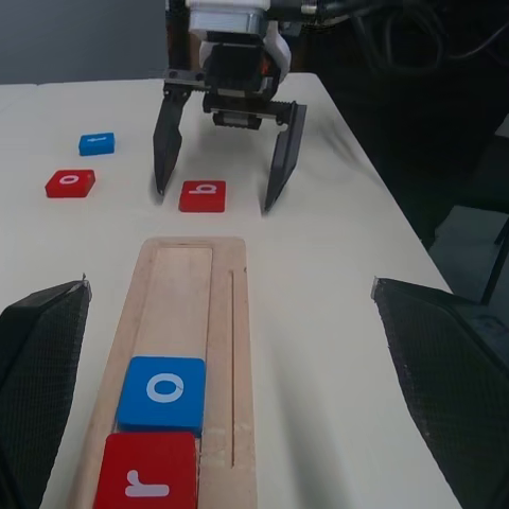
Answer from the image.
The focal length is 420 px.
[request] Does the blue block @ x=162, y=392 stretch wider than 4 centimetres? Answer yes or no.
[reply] no
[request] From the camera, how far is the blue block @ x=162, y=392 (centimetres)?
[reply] The blue block @ x=162, y=392 sits about 15.2 centimetres away.
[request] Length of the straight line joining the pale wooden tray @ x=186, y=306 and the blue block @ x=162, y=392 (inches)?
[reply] Around 2.1 inches, point to point.
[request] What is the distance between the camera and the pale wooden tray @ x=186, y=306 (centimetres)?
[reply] The depth is 19.8 centimetres.
